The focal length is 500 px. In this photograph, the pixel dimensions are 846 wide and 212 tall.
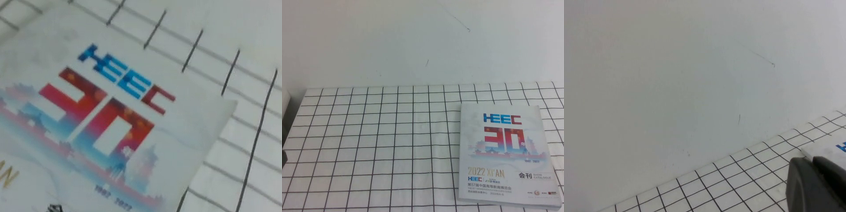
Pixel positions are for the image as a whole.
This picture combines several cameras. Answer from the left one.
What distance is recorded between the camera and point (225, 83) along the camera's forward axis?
565mm

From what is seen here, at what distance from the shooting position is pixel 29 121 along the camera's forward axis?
1.351 ft

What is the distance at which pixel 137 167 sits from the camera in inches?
16.70

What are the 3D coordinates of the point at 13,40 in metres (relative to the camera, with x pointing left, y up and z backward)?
(0.121, 0.063, -0.478)

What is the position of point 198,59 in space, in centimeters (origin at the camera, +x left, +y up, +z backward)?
(-6.4, 5.1, -57.8)

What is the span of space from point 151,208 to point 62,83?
0.144 m

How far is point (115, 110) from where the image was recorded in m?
0.461

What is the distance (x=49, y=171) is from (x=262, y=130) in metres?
0.249

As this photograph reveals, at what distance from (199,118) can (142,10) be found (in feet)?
0.559

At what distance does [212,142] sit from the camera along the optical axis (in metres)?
0.485

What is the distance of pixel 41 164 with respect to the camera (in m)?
0.387

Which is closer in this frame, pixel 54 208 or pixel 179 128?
pixel 54 208

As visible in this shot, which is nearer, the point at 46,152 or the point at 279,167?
the point at 46,152

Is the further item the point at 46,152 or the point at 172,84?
the point at 172,84

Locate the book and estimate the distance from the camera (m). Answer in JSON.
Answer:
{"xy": [57, 165], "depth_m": 0.392}

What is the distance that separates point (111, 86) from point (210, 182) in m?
0.129

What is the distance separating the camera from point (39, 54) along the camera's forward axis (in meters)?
0.474

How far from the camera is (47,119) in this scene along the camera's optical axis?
421 mm
